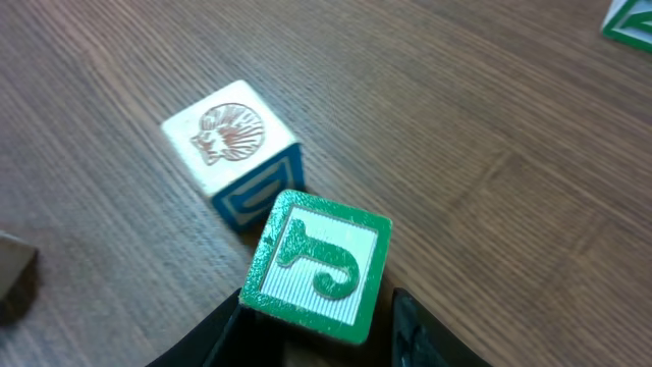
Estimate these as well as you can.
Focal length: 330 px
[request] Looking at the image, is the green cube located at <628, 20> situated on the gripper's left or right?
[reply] right
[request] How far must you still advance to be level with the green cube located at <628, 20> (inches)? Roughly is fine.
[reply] 4
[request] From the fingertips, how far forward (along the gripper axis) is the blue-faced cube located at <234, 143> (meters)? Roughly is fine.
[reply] 0.02
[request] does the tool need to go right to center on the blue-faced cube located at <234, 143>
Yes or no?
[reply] No
